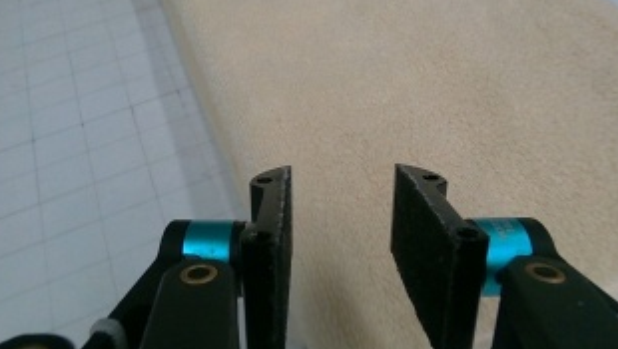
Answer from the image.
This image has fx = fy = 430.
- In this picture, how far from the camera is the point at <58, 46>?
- 24.3 cm.
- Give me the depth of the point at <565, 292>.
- 6.5 cm.
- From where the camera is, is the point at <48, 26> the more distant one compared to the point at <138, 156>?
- Yes.
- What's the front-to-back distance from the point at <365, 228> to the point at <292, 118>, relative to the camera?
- 3.5 cm.
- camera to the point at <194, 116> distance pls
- 20.7 cm.
